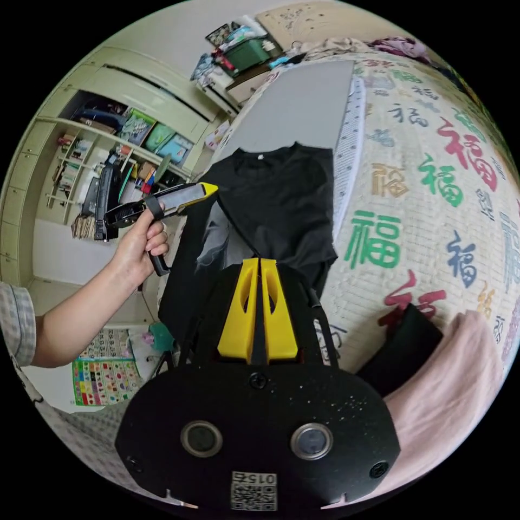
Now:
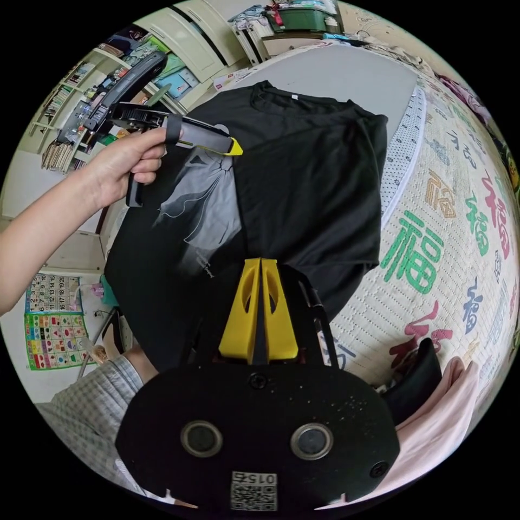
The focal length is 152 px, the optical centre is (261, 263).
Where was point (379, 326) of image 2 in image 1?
[358, 304]
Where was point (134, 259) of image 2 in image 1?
[183, 300]
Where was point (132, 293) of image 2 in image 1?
[185, 325]
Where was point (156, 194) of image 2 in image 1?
[188, 252]
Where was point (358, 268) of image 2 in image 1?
[323, 265]
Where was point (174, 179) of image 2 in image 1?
[201, 239]
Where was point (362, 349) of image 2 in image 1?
[350, 325]
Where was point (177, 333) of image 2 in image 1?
hidden
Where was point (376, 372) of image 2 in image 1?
[372, 344]
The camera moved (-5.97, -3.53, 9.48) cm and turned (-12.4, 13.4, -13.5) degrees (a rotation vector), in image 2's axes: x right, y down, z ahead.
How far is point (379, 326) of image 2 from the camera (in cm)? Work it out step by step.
Match in image 1: (358, 304)
Lens distortion: too large to triangulate
Estimated depth ≈ 14.2 cm
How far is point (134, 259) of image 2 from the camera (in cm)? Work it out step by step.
Match in image 1: (183, 300)
Lens distortion: too large to triangulate
Estimated depth ≈ 27.0 cm
